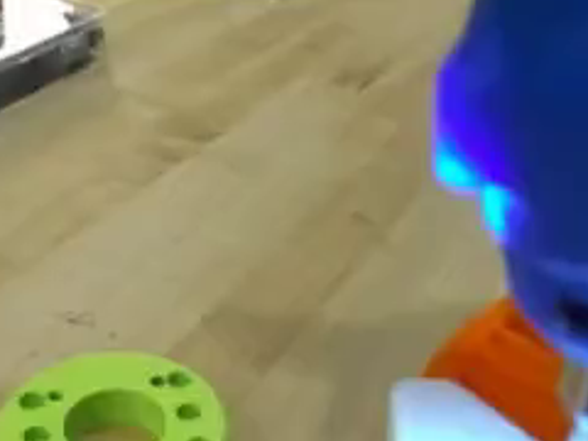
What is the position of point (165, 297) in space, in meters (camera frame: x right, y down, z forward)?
(-0.064, 0.039, 0.452)

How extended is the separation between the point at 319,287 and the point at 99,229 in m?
0.126

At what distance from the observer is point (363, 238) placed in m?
0.514

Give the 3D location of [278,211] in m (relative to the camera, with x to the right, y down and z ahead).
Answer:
(-0.009, -0.005, 0.530)

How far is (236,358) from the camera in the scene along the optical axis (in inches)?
16.52

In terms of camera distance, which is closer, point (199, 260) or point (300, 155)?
point (199, 260)

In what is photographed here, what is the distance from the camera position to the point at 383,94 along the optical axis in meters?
0.681

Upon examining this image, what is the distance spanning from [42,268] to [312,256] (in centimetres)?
14.2

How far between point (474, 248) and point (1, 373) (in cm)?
26.8

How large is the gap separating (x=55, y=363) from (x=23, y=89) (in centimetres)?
27.0

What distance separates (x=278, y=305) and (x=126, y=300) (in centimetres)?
7.6

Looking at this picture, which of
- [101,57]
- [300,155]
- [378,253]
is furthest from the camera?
[101,57]

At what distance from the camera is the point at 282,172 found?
569 millimetres

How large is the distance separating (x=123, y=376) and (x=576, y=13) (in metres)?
0.322

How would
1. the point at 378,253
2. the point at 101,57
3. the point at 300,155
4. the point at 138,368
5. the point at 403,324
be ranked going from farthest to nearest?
the point at 101,57 → the point at 300,155 → the point at 378,253 → the point at 403,324 → the point at 138,368

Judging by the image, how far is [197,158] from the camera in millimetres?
573

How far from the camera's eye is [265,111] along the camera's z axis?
25.02 inches

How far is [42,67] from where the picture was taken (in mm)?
627

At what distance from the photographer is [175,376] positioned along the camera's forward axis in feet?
1.242

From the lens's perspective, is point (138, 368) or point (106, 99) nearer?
point (138, 368)

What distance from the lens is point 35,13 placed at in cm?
65.8

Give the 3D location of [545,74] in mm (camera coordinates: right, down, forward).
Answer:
(23, -13, 82)

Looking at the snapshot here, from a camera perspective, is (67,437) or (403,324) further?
(403,324)
